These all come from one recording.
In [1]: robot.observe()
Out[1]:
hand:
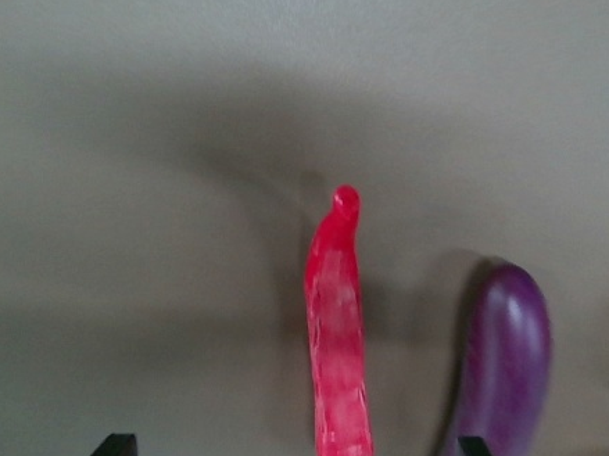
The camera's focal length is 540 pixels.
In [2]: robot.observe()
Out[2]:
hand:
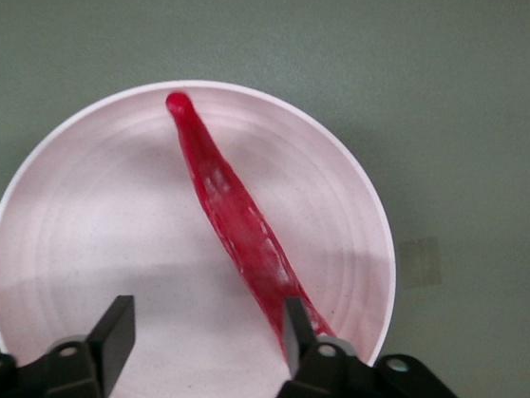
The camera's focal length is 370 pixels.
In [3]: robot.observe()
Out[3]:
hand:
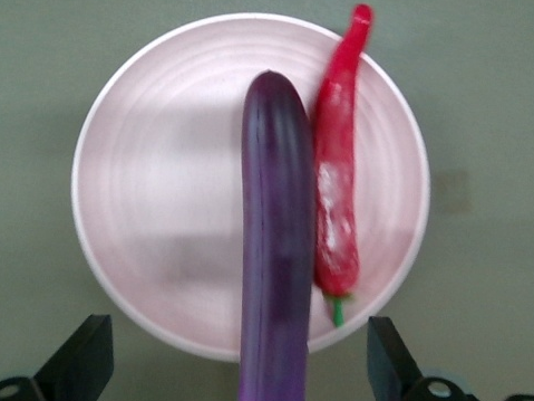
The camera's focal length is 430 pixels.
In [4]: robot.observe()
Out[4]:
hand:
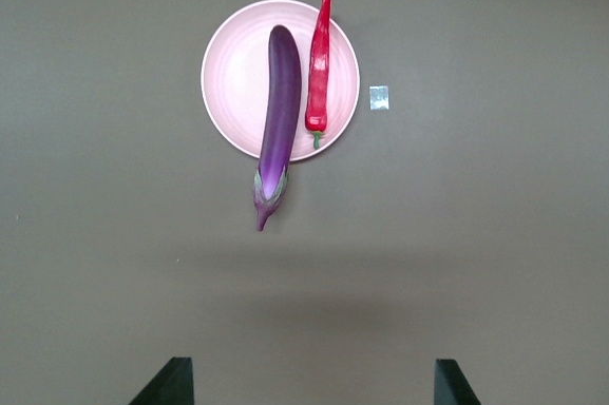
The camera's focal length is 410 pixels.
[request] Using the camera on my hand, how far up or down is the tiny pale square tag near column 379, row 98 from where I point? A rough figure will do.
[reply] 18 cm up
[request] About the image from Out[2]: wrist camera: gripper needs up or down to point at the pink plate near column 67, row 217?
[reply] Up
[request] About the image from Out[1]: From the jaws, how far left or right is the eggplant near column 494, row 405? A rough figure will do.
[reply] 9 cm right
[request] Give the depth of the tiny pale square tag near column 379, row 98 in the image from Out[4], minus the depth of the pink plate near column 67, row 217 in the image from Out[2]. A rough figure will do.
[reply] 35 cm
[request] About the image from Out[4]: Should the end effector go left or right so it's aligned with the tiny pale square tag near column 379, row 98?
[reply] Right
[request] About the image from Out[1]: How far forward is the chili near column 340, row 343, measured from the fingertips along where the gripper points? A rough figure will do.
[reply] 8 cm
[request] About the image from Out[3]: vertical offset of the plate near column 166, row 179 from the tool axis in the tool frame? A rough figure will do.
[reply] 4 cm up
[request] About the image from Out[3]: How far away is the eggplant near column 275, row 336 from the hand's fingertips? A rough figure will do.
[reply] 4 cm
